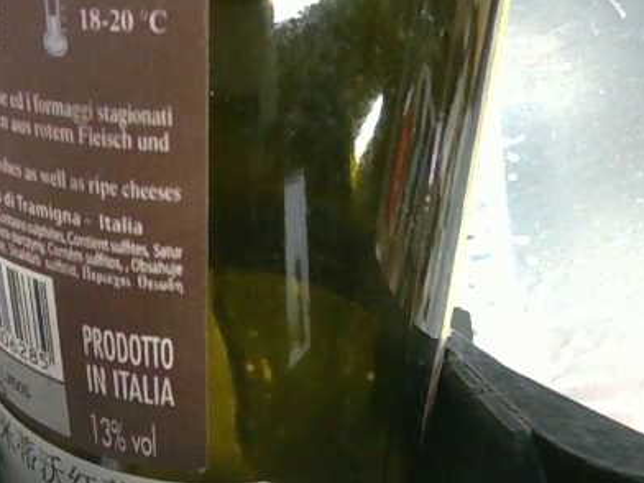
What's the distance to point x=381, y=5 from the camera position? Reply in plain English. The camera is separated from point x=381, y=5 by 6.6 cm.
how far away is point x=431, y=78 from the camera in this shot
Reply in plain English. The z-distance from the camera to point x=431, y=78 is 7.4 cm.
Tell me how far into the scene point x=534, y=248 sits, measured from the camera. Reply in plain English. Point x=534, y=248 sits 32.8 cm from the camera.
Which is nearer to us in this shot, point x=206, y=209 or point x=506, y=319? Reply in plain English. Of point x=206, y=209 and point x=506, y=319, nearest the camera position is point x=206, y=209.
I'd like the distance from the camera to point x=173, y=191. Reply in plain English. Measured from the camera, point x=173, y=191 is 6.6 cm away.
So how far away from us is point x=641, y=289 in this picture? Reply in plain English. Point x=641, y=289 has a depth from the camera of 35.4 cm.
